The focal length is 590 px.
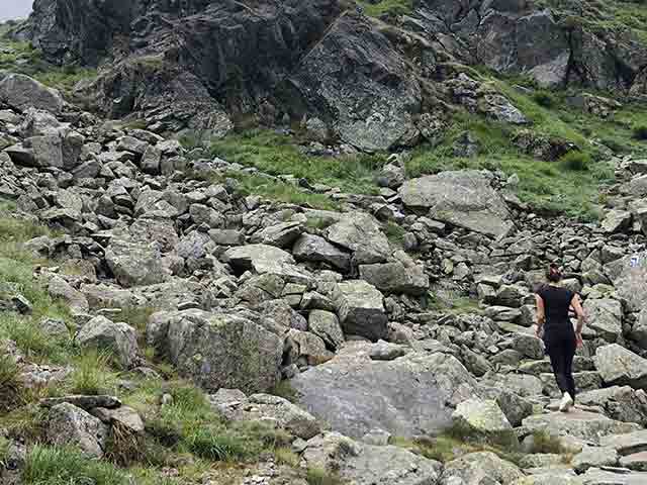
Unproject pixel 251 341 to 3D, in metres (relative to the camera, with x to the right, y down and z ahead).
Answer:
(-0.96, 1.31, 7.88)

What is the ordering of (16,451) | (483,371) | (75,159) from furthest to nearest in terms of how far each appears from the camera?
1. (75,159)
2. (483,371)
3. (16,451)

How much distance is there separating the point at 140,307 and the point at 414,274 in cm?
764

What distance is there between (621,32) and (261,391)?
37378mm

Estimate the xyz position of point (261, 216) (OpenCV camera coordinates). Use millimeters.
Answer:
(-1745, -723, 16656)

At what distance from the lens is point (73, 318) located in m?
7.84

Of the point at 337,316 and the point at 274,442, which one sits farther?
the point at 337,316

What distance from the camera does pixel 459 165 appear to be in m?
24.8

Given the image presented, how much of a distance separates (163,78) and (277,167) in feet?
29.8

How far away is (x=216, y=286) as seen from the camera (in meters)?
11.2

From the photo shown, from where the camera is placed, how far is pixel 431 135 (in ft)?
90.4

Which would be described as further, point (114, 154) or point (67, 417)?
point (114, 154)

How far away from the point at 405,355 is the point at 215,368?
3.45 meters

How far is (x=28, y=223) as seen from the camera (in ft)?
41.1

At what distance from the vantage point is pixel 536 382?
10.9 meters

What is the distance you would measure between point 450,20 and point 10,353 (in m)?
38.9

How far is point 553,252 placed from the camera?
17922mm

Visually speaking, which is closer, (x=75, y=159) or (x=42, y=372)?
(x=42, y=372)

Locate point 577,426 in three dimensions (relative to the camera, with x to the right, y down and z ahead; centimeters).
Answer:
(342, 248, 799)

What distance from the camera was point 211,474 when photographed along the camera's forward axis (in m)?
5.40

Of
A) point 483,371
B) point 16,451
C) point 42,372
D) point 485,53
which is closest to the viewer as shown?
point 16,451

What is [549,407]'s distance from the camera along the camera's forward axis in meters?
9.24

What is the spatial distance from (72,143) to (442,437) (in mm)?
15818
